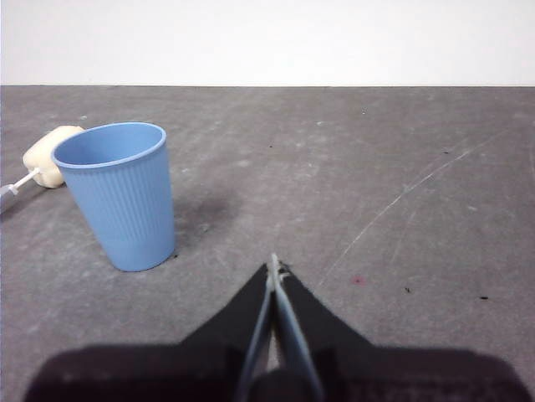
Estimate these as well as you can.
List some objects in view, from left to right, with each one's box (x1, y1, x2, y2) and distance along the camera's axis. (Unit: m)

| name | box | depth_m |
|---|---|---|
| white sponge brush | [0, 126, 84, 195] | 0.424 |
| blue plastic cup | [52, 122, 175, 271] | 0.259 |

